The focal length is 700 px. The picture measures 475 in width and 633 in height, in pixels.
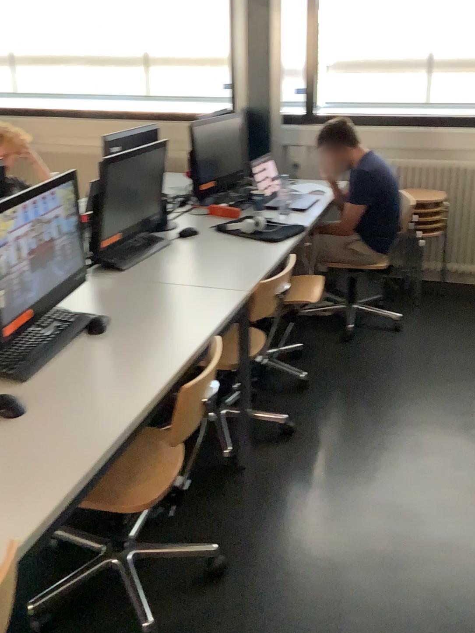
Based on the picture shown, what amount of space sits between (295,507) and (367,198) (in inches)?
71.3

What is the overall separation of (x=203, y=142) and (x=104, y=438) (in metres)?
2.44

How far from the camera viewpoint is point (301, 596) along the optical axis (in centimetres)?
214

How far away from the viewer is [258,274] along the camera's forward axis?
8.87ft

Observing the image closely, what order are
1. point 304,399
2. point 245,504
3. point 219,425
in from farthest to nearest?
point 304,399
point 219,425
point 245,504

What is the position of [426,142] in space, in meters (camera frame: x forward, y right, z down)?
(4.49, 1.23, -1.13)

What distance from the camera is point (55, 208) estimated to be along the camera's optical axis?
7.21 feet

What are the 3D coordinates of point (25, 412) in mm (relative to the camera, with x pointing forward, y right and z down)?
(1753, -521, 234)

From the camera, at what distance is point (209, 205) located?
3651 millimetres

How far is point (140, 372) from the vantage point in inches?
76.4

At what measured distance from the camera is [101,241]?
112 inches

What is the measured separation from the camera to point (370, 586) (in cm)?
218

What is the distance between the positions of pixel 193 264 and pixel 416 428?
1193 millimetres

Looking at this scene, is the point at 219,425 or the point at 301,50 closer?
the point at 219,425

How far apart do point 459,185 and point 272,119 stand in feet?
4.26

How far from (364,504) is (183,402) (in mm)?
842

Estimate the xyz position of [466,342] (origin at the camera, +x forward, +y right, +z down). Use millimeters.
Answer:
(3875, 1266, 148)

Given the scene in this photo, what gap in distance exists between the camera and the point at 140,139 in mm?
2788

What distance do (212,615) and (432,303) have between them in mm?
2890

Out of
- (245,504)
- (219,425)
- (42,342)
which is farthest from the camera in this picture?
(219,425)

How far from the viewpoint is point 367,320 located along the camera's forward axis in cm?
417

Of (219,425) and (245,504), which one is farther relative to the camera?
(219,425)
